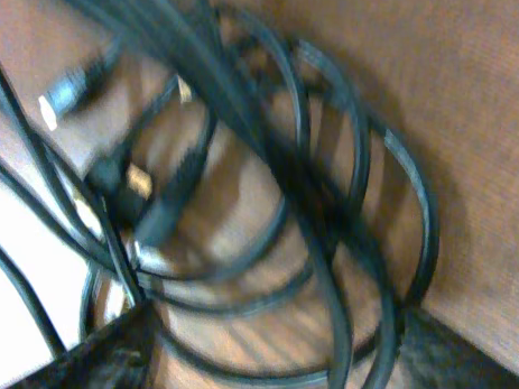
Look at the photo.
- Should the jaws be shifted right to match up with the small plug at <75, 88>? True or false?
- false
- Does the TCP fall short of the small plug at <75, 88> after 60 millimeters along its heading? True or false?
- true
